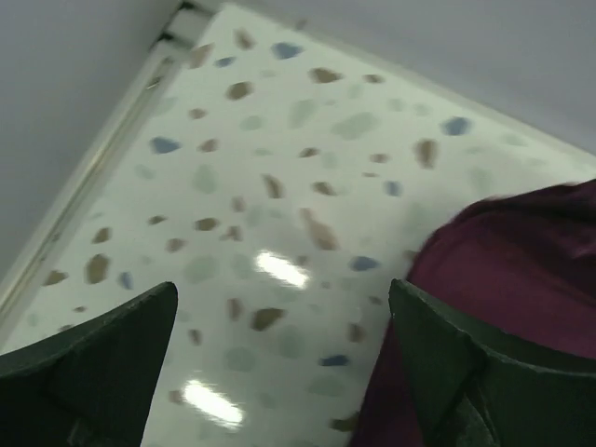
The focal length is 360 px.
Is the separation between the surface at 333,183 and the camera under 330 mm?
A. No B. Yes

B

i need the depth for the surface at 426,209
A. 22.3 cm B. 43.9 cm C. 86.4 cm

A

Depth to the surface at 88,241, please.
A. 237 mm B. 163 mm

A

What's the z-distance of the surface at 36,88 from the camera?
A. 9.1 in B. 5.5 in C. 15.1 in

A

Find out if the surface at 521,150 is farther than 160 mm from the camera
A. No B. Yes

B

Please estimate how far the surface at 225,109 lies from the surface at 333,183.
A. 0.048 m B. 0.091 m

B

